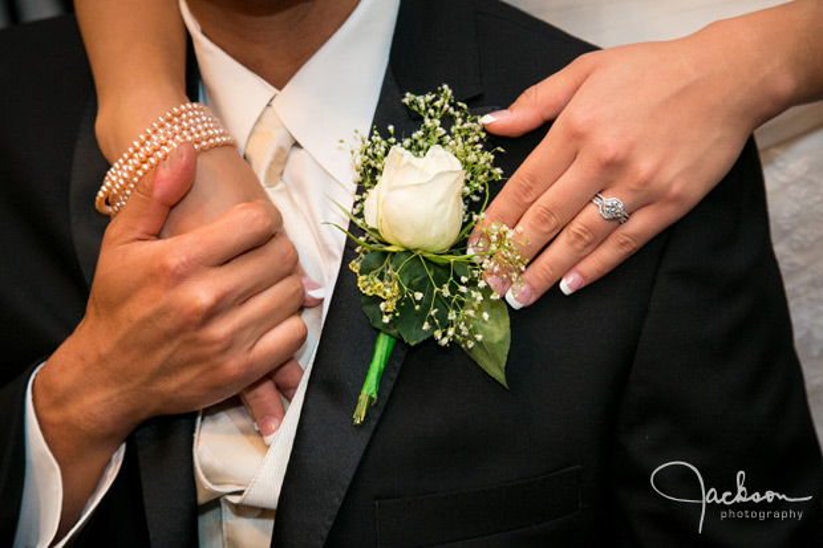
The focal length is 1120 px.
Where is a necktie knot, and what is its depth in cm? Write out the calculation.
Location: (268, 147)
Endpoints: (267, 186), (270, 102)
Span in the image = sqrt((270 - 267)^2 + (186 - 102)^2) = 84 px
Real span: about 4.1 cm
Depth = focal length * real span / span in the image = 1120 * 4.1 / 84 = 54.7 cm
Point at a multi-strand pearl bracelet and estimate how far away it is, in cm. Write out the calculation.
Location: (159, 150)
Endpoints: (94, 202), (210, 113)
Span in the image = sqrt((210 - 94)^2 + (202 - 113)^2) = 146 px
Real span: about 6.5 cm
Depth = focal length * real span / span in the image = 1120 * 6.5 / 146 = 49.9 cm
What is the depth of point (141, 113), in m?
0.512
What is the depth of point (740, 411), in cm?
51.1
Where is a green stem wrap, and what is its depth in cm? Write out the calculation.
Location: (373, 376)
Endpoints: (357, 425), (388, 335)
Span in the image = sqrt((388 - 357)^2 + (425 - 335)^2) = 95 px
Real span: about 4.2 cm
Depth = focal length * real span / span in the image = 1120 * 4.2 / 95 = 49.5 cm
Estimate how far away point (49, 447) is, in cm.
53.1
